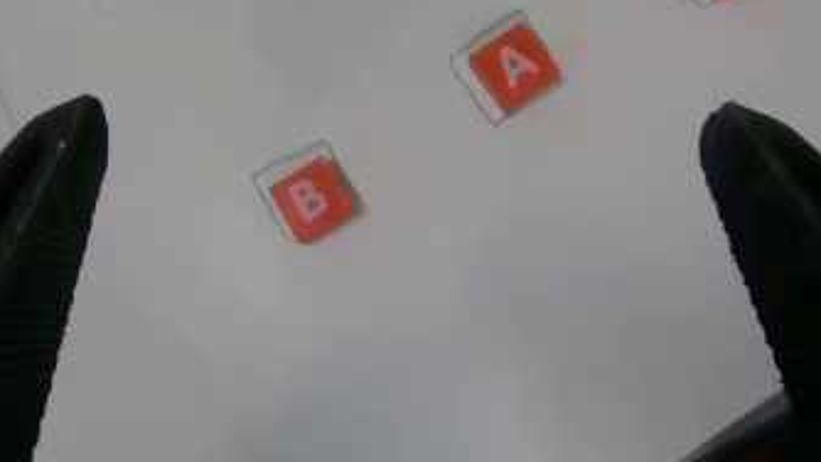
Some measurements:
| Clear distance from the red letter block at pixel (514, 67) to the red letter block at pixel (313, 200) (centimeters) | 7.8 |
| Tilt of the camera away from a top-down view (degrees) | 3 |
